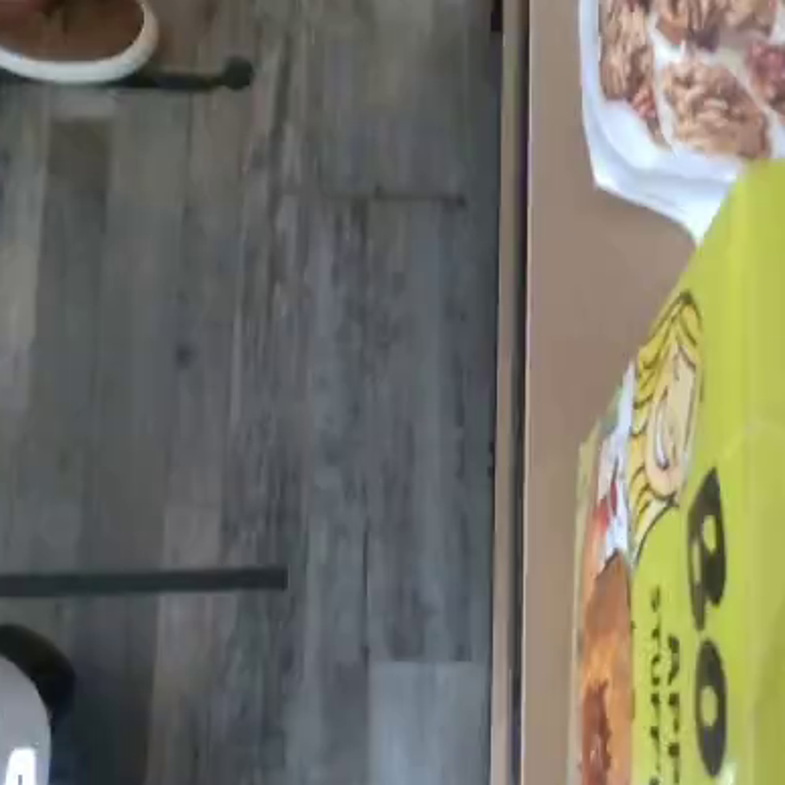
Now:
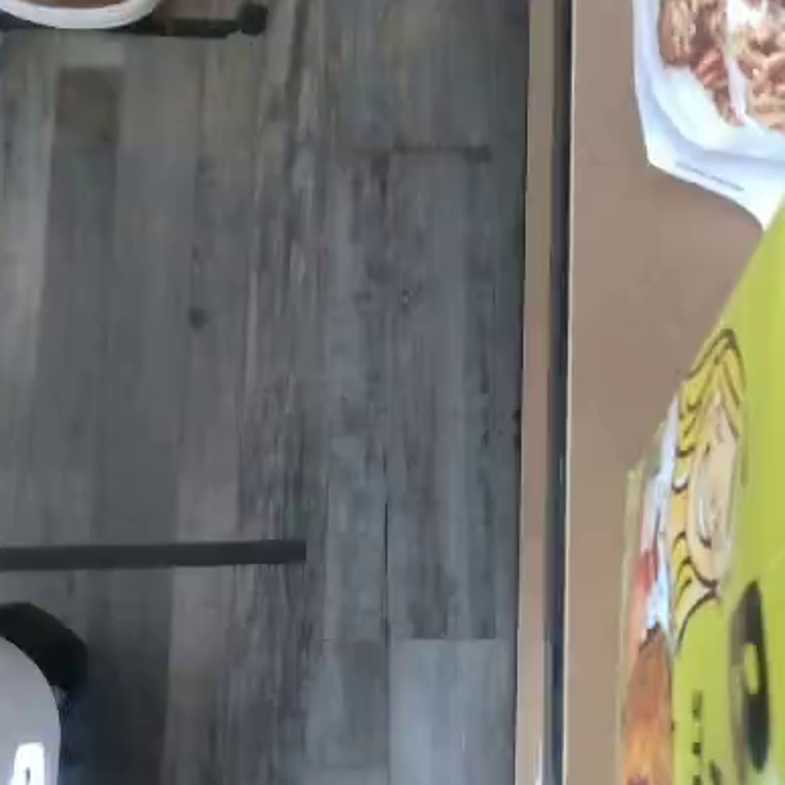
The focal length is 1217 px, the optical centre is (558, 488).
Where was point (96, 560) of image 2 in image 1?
[83, 587]
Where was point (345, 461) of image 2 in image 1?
[325, 491]
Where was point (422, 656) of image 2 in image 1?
[401, 677]
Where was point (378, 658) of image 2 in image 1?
[356, 680]
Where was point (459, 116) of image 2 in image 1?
[435, 165]
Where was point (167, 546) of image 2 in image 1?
[152, 574]
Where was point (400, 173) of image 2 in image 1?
[379, 218]
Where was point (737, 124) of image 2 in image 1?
[666, 148]
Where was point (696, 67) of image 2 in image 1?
[632, 101]
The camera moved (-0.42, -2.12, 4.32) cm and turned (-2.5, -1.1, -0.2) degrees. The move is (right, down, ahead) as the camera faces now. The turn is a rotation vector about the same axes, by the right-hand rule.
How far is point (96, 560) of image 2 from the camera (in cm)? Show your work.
Match in image 1: (83, 587)
Lens distortion: small
Without the rotation = (83, 587) rotated by (2.5, 1.1, 0.2) degrees = (111, 532)
Shift in y = 532 - 560 = -28 px
Pixels from centre = 532 - 488 = 44 px
Depth = (focal length · move down - pixels from centre · move ahead) / shift = (1217 · (-2.12) - 44 · 4.32) / (-28) = (-2580.04 - 190.08) / (-28) = -2770.12 / (-28) = 98.9 cm
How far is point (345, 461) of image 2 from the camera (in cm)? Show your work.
Match in image 1: (325, 491)
Lens distortion: small
Without the rotation = (325, 491) rotated by (2.5, 1.1, 0.2) degrees = (349, 437)
Shift in y = 437 - 461 = -24 px
Pixels from centre = 437 - 488 = -51 px
Depth = (focal length · move down - pixels from centre · move ahead) / shift = (1217 · (-2.12) - (-51) · 4.32) / (-24) = (-2580.04 - (-220.32)) / (-24) = -2359.72 / (-24) = 98.3 cm
